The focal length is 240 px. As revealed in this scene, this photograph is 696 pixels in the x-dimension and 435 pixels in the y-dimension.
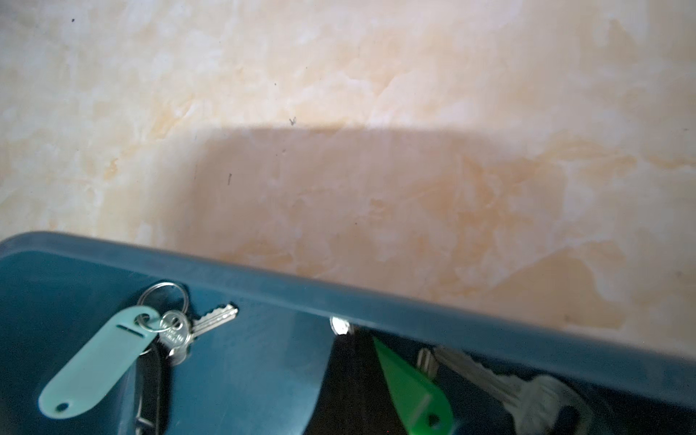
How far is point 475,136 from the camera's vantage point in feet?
0.36

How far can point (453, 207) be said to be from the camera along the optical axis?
0.357ft

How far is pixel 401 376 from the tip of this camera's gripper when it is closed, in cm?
2.2

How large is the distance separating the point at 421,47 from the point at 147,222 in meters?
0.18

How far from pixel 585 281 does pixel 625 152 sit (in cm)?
5.1

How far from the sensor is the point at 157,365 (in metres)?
0.13

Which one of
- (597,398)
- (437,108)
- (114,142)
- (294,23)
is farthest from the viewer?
(114,142)

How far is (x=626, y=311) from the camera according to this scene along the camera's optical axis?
0.09 meters

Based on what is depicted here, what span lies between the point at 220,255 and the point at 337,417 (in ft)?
0.35

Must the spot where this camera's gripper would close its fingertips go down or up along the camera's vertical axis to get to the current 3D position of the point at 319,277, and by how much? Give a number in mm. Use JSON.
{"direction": "up", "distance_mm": 22}

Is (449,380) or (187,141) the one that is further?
(187,141)

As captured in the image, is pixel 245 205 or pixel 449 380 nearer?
pixel 449 380

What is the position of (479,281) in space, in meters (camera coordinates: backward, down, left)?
(-0.102, 0.026, -0.054)

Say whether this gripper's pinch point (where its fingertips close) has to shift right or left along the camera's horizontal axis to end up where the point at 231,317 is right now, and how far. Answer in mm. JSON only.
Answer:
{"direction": "left", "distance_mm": 61}

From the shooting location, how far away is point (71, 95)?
0.617 ft

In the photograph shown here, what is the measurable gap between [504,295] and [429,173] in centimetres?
5.7

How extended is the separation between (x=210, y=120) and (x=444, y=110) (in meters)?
0.14

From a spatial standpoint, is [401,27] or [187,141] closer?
[401,27]

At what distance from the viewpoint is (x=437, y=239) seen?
0.11m

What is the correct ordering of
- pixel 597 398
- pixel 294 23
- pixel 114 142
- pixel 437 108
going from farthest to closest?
pixel 114 142 > pixel 294 23 > pixel 437 108 > pixel 597 398

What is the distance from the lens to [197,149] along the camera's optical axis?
0.15 meters

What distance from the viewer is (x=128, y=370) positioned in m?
0.13

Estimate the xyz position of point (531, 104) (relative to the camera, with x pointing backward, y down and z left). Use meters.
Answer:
(-0.107, -0.045, -0.080)

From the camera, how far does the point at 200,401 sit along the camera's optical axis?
123mm

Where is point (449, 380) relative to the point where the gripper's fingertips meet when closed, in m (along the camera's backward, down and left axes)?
(-0.002, 0.011, -0.039)

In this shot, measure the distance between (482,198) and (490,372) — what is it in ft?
0.21

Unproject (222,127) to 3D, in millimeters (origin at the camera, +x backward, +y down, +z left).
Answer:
(-147, -49, 78)
